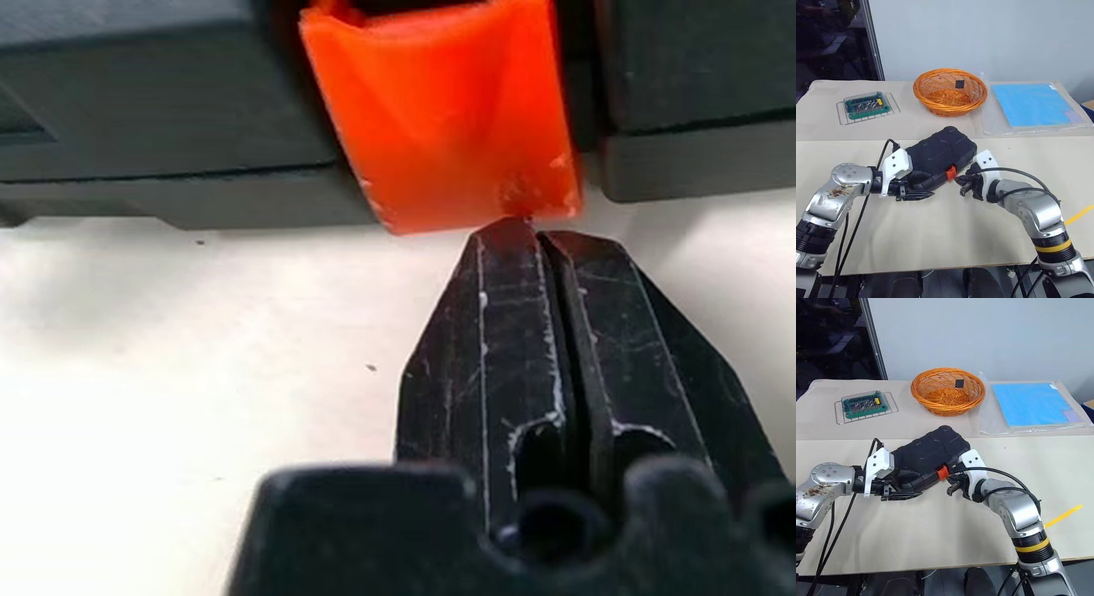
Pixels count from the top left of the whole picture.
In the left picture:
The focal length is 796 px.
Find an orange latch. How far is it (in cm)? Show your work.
Position in the image: (443, 113)
Endpoints: (328, 113), (564, 80)
Apparent size = √((564 - 328)² + (113 - 80)²) = 238 px
Actual size ≈ 2.7 cm
Depth = focal length × actual size / apparent size = 796 × 2.7 / 238 = 9.0 cm
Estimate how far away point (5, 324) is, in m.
0.135
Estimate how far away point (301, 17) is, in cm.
8.4
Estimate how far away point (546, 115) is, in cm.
9.2
